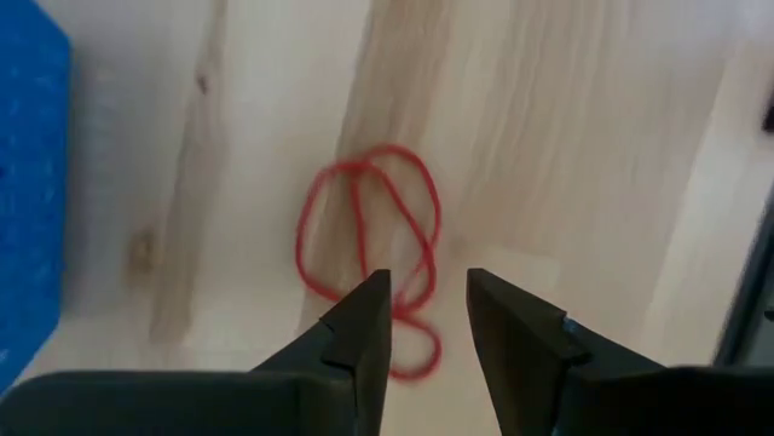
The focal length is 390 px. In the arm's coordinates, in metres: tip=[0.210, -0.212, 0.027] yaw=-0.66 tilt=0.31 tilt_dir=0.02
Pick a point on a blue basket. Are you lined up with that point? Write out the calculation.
Blue basket: at (33, 41)
Spot straight below the gripper: (397, 261)
Gap right in the image ≈ -0.093 m
Gap up in the image ≈ 0.064 m
Image right, in the arm's axes = (cos(yaw), sin(yaw)) = (cos(-0.66), sin(-0.66)) = (0.790, -0.613)
Image up, in the arm's axes = (-sin(yaw), cos(yaw)) = (0.613, 0.790)
Move = gap right · image right + gap up · image up = -0.093 · (0.790, -0.613) + 0.064 · (0.613, 0.790) = (-0.034, 0.108) m
New position = tip + move = (0.210, -0.212) + (-0.034, 0.108) = (0.176, -0.104) m
Length of the move = √((-0.034)² + 0.108²) = 0.113 m
Lined up (within 0.02 m)? 0.113 ≥ 0.02, so no
